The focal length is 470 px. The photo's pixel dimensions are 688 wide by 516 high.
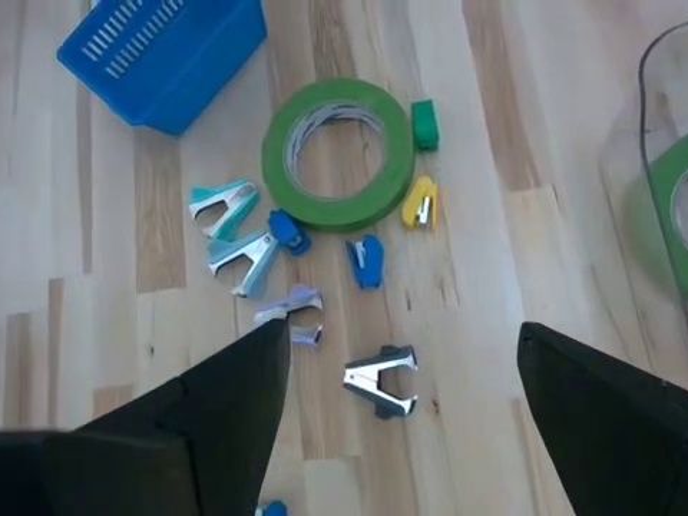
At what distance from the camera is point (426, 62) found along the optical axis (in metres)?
0.382

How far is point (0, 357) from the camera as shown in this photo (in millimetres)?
419

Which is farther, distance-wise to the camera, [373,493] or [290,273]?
[290,273]

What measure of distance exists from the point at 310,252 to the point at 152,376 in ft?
0.538

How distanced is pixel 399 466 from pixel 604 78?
0.328 metres

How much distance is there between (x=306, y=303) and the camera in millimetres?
354

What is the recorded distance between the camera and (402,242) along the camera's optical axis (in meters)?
0.358

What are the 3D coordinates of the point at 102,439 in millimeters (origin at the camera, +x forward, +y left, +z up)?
(44, 22, -17)

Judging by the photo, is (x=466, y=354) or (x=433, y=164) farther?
(x=433, y=164)

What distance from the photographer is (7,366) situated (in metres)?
0.416

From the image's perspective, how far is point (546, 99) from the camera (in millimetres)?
354

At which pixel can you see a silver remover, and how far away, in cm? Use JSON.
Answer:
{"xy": [373, 380], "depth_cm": 32.8}

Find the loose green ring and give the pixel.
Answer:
(337, 152)

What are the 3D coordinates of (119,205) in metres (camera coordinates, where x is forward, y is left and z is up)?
(0.422, 0.199, 0.047)

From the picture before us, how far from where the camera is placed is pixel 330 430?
34.4cm

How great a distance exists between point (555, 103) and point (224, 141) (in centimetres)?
27.4

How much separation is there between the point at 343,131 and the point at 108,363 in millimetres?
276

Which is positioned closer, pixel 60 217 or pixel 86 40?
pixel 86 40

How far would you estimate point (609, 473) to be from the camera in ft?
0.235
